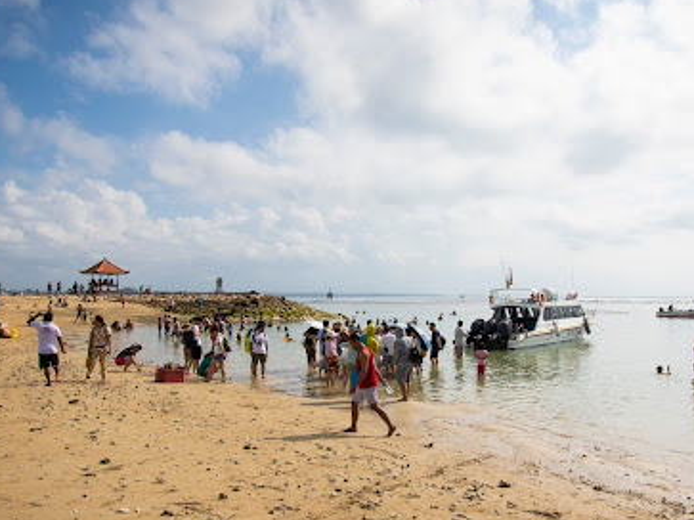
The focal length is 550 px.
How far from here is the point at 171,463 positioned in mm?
8472

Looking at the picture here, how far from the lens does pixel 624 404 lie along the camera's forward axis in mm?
15945

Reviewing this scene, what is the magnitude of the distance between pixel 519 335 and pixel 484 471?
84.7 ft

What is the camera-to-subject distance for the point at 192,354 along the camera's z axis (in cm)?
2186

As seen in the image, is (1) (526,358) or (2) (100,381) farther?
(1) (526,358)

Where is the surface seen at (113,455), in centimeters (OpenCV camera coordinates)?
(-361, 313, 876)

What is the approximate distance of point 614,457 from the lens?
9.92 m

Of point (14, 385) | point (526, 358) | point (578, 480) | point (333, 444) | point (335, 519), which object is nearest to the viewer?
point (335, 519)

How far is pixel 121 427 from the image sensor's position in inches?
427

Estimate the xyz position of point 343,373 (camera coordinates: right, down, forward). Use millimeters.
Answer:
(-60, 4202, 19518)

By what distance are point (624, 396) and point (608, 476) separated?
10.0 metres

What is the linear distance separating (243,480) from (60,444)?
3615mm

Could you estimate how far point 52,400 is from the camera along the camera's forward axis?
1355 cm

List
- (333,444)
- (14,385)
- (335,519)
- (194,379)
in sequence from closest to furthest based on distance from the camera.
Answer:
(335,519)
(333,444)
(14,385)
(194,379)

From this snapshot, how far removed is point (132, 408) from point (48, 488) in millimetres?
6043

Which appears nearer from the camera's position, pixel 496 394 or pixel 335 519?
pixel 335 519

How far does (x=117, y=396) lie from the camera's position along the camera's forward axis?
14.7 m

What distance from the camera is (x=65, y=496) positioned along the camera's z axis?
22.7ft

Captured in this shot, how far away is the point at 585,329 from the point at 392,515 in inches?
1579

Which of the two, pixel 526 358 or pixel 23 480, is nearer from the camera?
pixel 23 480

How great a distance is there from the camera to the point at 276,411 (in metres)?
13.8

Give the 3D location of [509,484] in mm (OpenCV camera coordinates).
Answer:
(2526, 3502, 7942)

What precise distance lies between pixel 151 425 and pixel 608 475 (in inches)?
345
